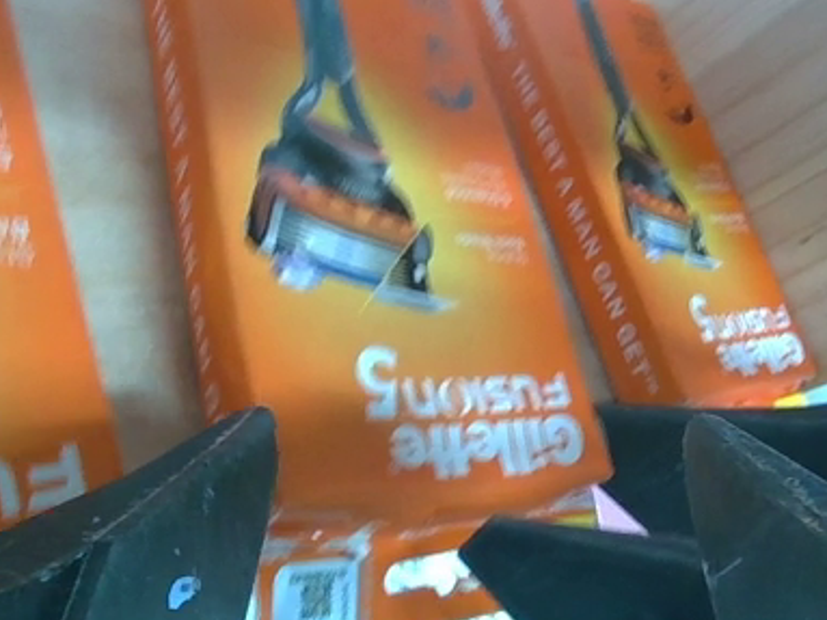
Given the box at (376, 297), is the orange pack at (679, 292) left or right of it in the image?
right

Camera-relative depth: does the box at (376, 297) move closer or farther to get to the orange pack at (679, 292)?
farther

